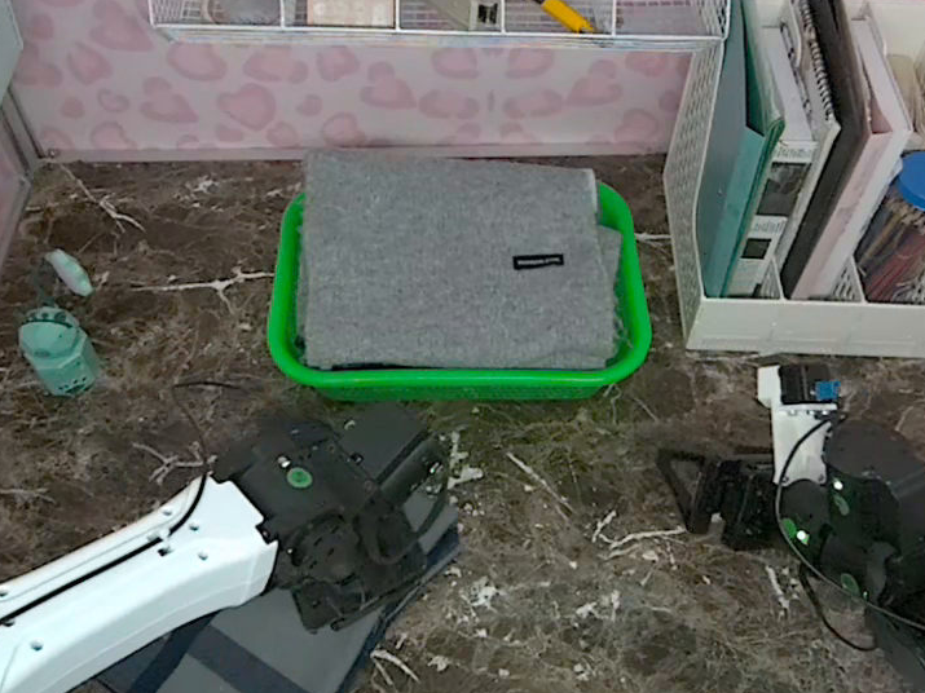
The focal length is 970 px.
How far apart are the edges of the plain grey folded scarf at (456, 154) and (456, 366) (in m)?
0.23
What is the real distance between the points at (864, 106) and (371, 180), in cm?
46.9
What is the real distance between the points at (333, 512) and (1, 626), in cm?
18.6
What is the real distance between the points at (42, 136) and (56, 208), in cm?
13.2
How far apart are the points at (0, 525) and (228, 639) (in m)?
0.27
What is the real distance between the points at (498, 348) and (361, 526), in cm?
28.7
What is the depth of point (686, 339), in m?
1.04
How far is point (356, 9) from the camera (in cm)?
97.5
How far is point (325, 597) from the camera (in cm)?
71.7
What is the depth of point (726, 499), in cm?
73.8
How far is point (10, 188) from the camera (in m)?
1.25
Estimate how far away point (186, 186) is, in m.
1.21
